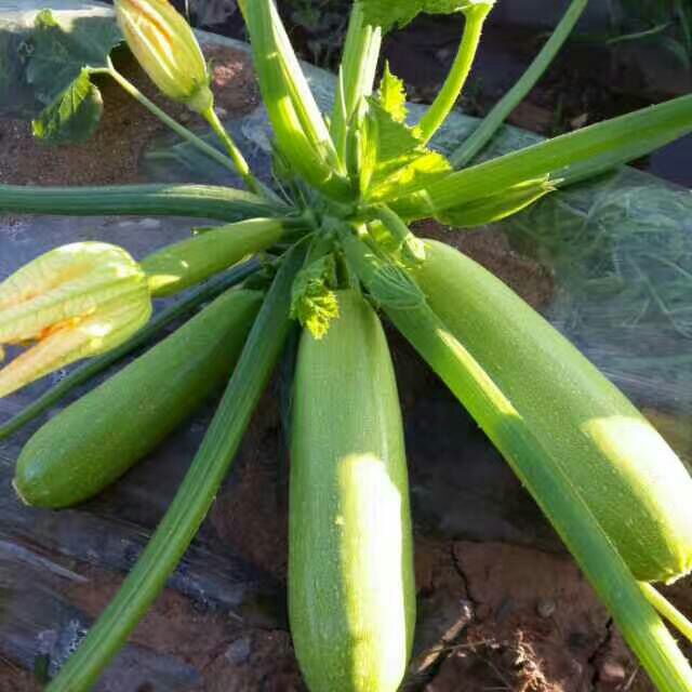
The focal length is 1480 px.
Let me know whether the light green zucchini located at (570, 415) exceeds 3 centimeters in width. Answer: yes
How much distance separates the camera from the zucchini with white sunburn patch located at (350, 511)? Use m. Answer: Its depth is about 0.783 meters.
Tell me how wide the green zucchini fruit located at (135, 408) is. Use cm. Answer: 4.8 centimeters wide.
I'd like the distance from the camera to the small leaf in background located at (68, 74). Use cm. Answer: 110.1 centimeters.
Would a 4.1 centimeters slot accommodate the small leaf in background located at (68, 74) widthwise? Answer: no
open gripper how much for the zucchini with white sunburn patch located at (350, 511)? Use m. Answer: 0.062 meters, roughly.
